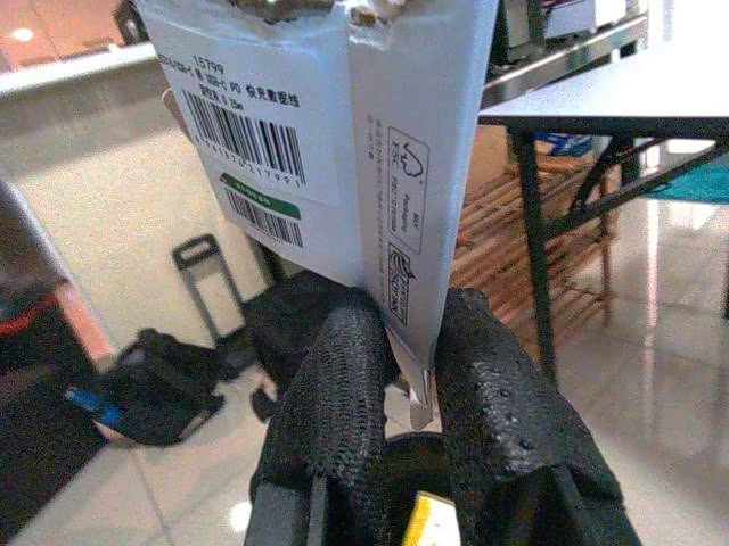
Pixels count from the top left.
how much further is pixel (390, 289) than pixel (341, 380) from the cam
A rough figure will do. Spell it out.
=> Two centimetres
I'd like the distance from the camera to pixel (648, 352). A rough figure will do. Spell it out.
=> One hundred eight centimetres
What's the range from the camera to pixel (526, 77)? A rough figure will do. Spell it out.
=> One hundred twenty centimetres
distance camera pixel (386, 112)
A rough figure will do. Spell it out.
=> Six centimetres
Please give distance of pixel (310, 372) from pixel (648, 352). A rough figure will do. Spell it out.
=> One hundred twenty-three centimetres
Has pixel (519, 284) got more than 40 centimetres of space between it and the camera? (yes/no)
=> Yes
